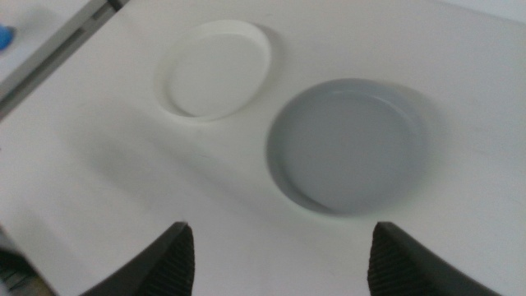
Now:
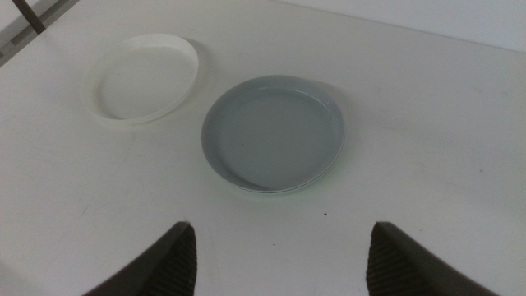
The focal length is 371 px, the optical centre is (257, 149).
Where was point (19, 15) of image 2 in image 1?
out of view
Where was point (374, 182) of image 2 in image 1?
[458, 220]
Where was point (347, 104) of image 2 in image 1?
[435, 119]
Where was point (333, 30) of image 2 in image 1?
[428, 23]
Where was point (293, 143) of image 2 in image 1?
[366, 161]
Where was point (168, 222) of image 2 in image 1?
[226, 231]
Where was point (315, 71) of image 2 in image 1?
[400, 73]
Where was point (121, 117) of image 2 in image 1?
[188, 110]
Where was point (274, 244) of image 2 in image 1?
[333, 275]
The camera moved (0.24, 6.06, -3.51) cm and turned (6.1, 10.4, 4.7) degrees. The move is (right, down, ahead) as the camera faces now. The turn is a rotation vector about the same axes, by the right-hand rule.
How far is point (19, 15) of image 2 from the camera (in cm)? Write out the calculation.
In image 1: out of view, so can't triangulate
Depth ≈ 75.3 cm
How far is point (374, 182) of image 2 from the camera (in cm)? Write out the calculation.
In image 1: (458, 220)
Lens distortion: small
With the camera's turn undone = (458, 220) rotated by (-6.1, -10.4, -4.7) degrees = (388, 241)
Shift in y = 241 − 182 = 59 px
Pixels from centre = 241 − 149 = 92 px
Depth = (focal length × move down − pixels from centre × move ahead) / shift = (371 × 6.06 − 92 × (-3.51)) / 59 = (2248.26 − (-322.92)) / 59 = 2571.18 / 59 = 43.6 cm
